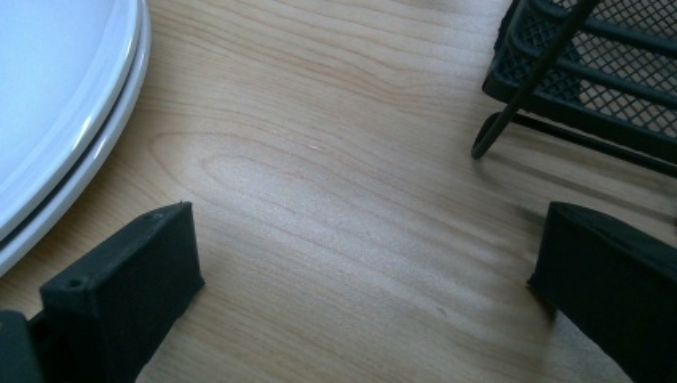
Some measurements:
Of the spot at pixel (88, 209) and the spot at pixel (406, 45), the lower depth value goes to the spot at pixel (88, 209).
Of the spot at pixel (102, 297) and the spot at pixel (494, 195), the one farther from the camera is the spot at pixel (494, 195).
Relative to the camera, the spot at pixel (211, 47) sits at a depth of 13.7 centimeters.
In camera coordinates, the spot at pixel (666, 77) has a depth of 12.0 centimeters.
